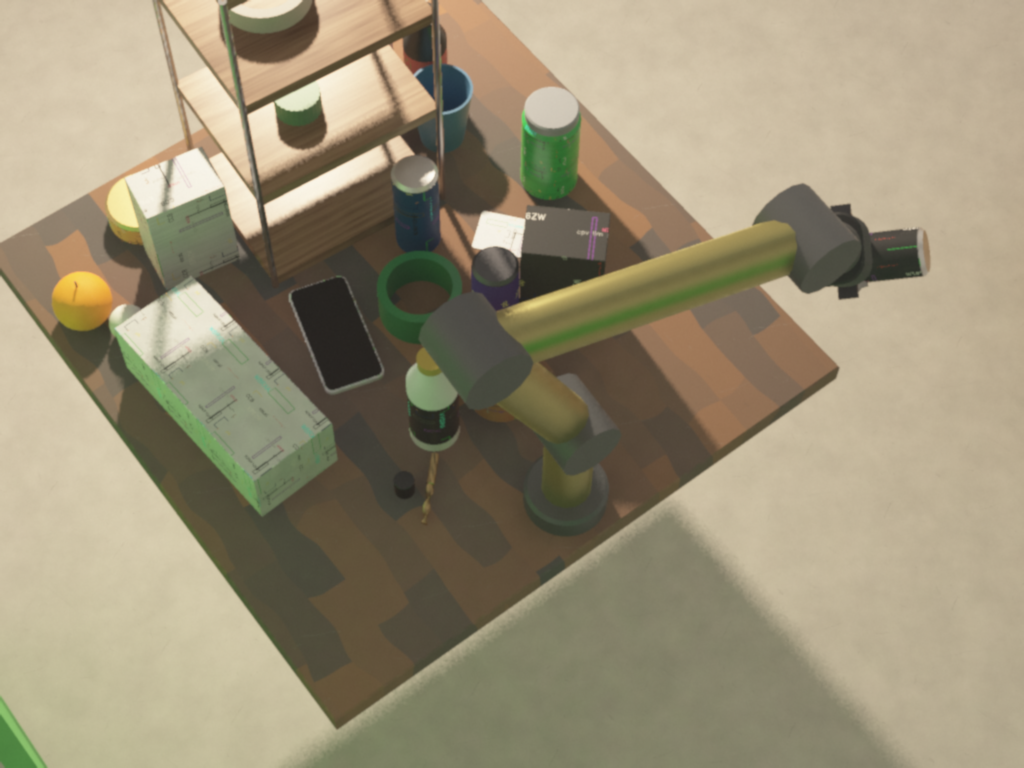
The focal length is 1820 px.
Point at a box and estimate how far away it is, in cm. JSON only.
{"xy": [227, 395], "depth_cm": 195.8}
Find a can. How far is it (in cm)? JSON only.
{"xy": [416, 203], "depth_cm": 205.6}
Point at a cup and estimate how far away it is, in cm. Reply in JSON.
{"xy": [452, 105], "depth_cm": 222.8}
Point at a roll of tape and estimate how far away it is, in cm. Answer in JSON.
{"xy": [406, 274], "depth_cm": 211.5}
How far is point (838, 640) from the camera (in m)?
2.833
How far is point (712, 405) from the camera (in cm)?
205.7
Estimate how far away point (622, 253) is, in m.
2.157
